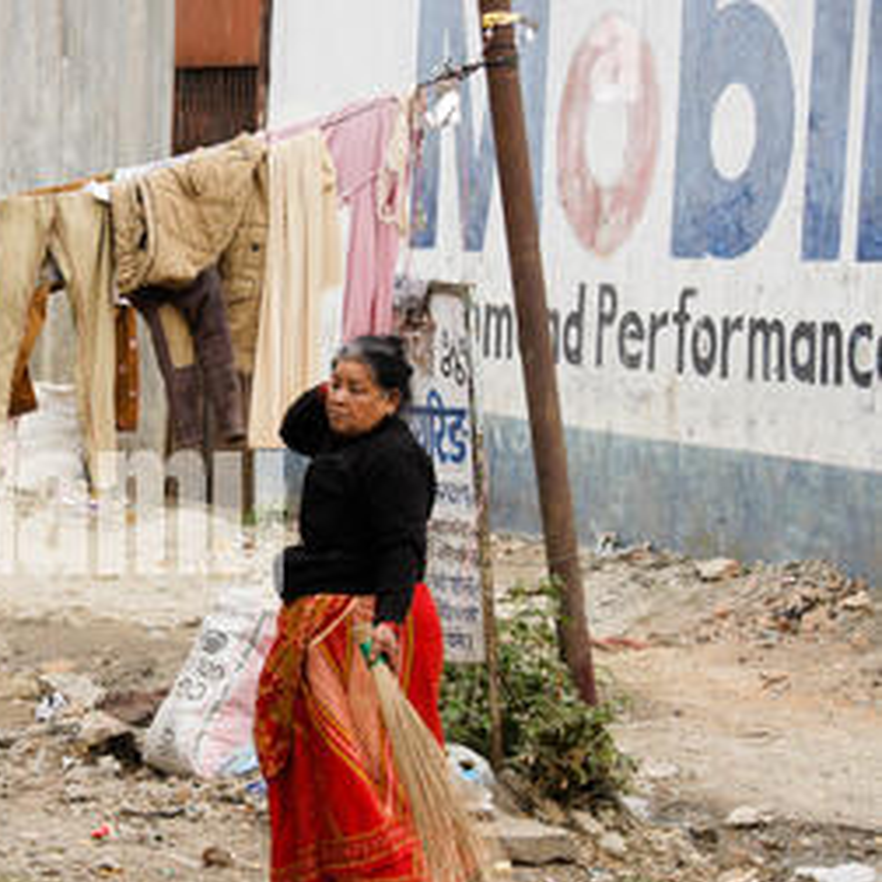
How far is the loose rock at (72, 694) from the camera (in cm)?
1560.2
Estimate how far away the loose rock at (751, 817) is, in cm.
1302.6
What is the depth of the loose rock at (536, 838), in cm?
1202.9
